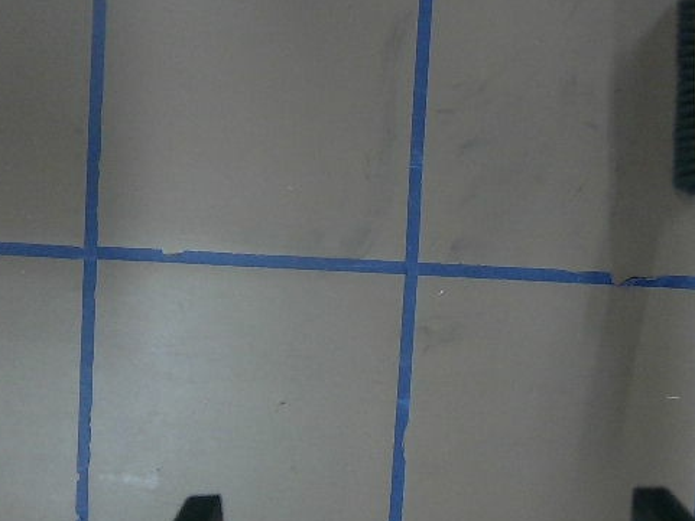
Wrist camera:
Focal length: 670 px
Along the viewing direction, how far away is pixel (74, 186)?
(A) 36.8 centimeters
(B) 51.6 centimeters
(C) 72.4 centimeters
B

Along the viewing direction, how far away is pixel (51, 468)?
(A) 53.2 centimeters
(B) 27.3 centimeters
A

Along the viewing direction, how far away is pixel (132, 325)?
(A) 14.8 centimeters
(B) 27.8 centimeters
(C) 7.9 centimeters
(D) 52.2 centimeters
D

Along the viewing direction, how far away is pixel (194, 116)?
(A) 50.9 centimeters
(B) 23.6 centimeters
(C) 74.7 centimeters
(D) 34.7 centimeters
A

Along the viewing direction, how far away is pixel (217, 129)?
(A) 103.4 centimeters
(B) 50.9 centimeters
B

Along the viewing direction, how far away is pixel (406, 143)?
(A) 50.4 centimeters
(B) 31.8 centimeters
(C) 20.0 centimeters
A

